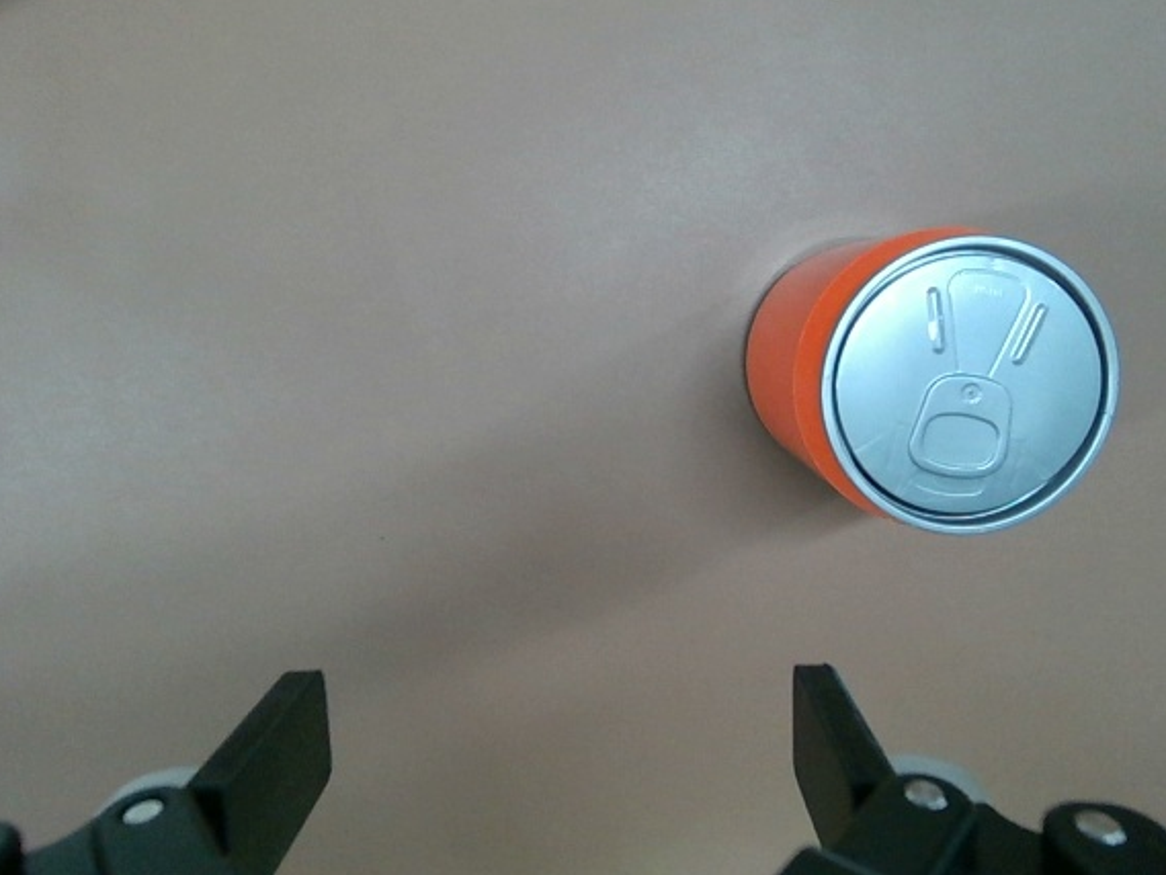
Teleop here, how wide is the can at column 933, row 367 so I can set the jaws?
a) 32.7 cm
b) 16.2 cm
b)
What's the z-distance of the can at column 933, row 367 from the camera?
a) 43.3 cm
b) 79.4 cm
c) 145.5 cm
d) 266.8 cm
a)
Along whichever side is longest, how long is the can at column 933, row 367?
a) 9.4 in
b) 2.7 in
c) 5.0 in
a)
